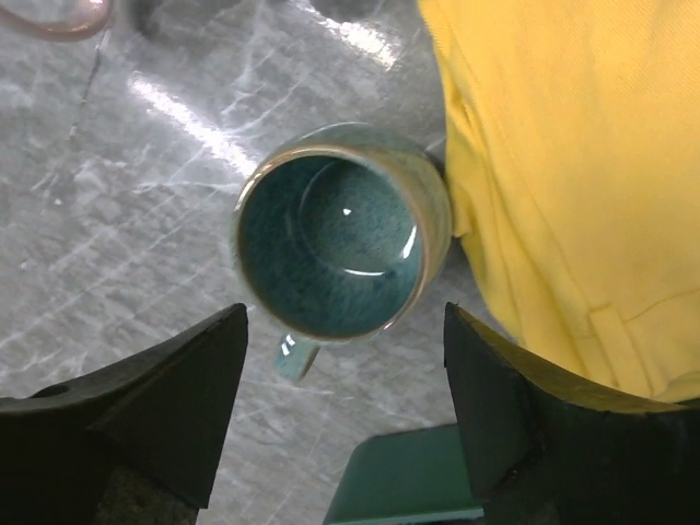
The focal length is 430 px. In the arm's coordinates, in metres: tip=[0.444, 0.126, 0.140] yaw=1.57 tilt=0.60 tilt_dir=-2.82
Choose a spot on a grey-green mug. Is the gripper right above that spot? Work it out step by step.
Grey-green mug: pixel (341, 234)
Where the gripper would land: (392, 233)
Offset right in the image ~ -0.031 m
Offset up in the image ~ -0.002 m
Image right, in the arm's axes = (cos(yaw), sin(yaw)) = (cos(1.57), sin(1.57)) = (0.001, 1.000)
Image up, in the arm's axes = (-sin(yaw), cos(yaw)) = (-1.000, 0.001)
Move = offset right * image right + offset up * image up = -0.031 * (0.001, 1.000) + (-0.002) * (-1.000, 0.001) = (0.002, -0.031) m
Goal = tip + move = (0.444, 0.126) + (0.002, -0.031) = (0.446, 0.095) m
Distance to move = sqrt(0.002**2 + (-0.031)**2) = 0.031 m
Lined up (within 0.02 m)? 0.031 >= 0.02, so no
